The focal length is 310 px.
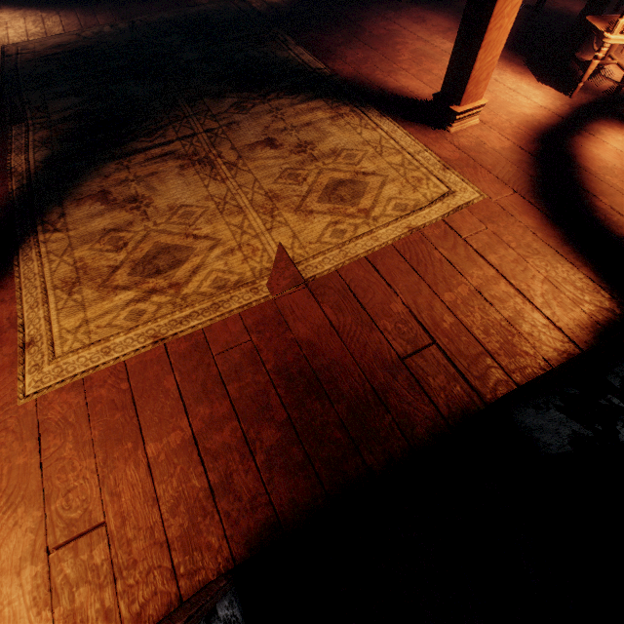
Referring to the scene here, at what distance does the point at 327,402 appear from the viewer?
1760mm

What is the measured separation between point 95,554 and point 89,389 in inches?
32.6

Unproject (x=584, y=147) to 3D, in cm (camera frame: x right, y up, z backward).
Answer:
(252, 152, -289)

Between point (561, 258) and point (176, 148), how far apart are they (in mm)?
3355

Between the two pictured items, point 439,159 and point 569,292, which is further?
point 439,159

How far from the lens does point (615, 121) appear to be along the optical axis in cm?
309

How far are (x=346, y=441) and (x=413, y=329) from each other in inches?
31.8

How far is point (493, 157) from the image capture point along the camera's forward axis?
9.32ft

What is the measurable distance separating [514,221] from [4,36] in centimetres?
714

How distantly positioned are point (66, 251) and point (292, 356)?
191cm

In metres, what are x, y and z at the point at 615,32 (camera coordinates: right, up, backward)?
(2.80, 2.57, -2.88)

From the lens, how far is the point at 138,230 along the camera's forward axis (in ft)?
7.97

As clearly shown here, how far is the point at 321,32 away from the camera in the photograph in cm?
432

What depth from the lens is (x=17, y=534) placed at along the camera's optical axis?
1477mm

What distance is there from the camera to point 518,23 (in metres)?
4.33

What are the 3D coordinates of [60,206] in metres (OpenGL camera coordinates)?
(-2.07, 0.87, -2.57)

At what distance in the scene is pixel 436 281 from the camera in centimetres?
216

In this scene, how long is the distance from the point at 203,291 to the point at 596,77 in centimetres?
490

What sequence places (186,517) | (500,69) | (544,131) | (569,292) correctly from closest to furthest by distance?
(186,517) → (569,292) → (544,131) → (500,69)

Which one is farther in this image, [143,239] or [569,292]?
[143,239]

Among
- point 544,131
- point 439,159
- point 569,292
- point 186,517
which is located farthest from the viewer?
point 544,131

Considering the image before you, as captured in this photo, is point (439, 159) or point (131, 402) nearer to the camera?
point (131, 402)

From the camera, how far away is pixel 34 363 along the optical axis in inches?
74.5
